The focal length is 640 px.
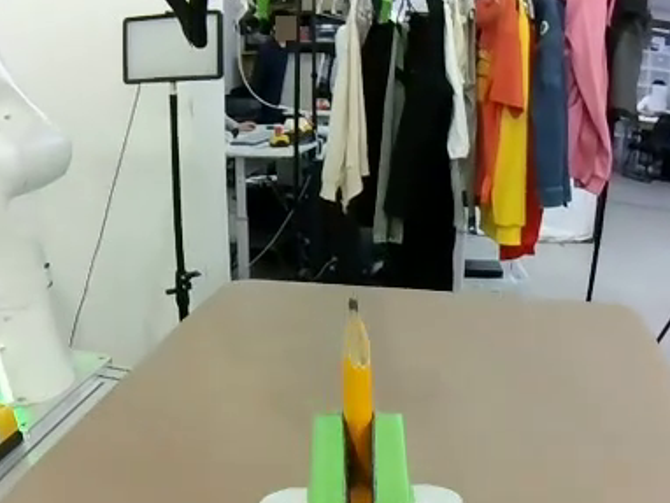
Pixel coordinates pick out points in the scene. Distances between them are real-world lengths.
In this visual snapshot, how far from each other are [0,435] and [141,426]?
29.0 cm

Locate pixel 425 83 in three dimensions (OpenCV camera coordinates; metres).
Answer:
(0.257, -0.484, 1.775)

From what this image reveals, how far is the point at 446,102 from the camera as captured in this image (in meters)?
1.797

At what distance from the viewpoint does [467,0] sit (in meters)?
1.752

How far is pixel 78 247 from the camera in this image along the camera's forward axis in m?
1.702

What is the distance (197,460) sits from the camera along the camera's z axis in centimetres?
52.2

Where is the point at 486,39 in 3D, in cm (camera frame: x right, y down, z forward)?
(42.7, -60.6, 171.2)

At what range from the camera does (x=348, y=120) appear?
6.274ft

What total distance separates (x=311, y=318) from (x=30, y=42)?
1206 mm

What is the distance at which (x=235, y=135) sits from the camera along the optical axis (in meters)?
3.345

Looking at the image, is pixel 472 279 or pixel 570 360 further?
pixel 472 279

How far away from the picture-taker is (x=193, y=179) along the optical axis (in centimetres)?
184.1

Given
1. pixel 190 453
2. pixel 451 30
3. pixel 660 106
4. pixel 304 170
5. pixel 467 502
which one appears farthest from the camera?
pixel 660 106

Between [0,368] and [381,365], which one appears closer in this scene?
[381,365]

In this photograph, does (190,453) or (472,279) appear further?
(472,279)

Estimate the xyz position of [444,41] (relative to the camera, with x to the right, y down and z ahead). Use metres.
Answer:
(0.310, -0.603, 1.739)

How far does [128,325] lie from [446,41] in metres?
1.264

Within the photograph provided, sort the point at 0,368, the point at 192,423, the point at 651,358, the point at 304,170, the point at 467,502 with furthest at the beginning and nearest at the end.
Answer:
the point at 304,170, the point at 0,368, the point at 651,358, the point at 192,423, the point at 467,502

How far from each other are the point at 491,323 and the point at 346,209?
1251 millimetres

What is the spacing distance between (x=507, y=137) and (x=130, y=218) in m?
1.076

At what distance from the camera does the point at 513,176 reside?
1.753 meters

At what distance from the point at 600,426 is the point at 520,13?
139.8 centimetres

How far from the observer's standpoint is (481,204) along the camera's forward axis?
72.37 inches
